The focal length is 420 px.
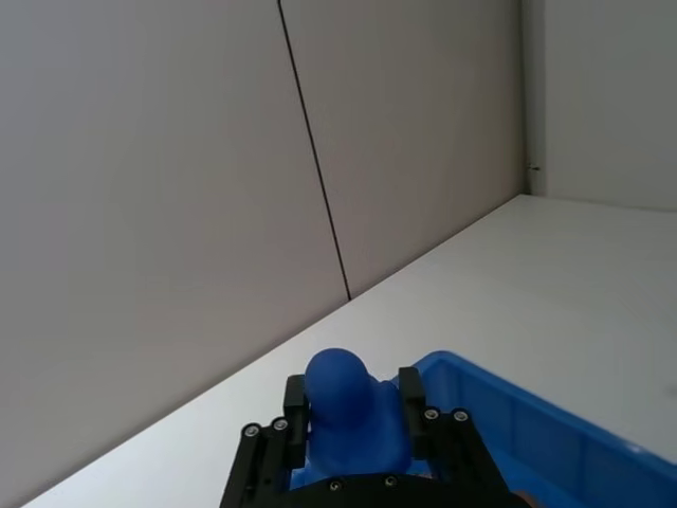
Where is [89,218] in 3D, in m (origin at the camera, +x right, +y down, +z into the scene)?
(-0.218, -0.025, 0.359)

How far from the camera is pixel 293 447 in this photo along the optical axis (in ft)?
0.498

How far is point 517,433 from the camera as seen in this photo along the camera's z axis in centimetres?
29.2

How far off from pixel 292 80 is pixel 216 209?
0.533ft

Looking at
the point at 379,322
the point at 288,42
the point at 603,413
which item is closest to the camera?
the point at 603,413

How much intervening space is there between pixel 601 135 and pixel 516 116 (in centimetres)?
14.0

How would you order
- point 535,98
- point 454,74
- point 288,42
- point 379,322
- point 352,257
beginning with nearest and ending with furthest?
point 288,42
point 379,322
point 352,257
point 454,74
point 535,98

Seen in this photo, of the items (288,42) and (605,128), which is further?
(605,128)

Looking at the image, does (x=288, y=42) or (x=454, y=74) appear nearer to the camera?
(x=288, y=42)

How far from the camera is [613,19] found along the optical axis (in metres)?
0.560

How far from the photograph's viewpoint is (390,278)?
59.0 cm

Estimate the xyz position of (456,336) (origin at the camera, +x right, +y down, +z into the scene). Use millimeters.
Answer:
(128, 97, 457)

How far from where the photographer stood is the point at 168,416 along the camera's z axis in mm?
426

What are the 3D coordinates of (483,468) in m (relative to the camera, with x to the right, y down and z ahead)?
(0.048, 0.074, 0.138)

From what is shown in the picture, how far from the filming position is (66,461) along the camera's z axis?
0.380 metres

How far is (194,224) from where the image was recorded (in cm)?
41.9

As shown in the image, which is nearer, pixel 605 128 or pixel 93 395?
pixel 93 395

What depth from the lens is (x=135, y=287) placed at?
0.395m

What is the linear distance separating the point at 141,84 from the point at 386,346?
1.166 ft

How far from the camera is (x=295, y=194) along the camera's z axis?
1.597 feet

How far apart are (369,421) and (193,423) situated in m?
0.315

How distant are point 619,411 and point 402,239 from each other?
344 mm

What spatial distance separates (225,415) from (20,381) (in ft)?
0.582
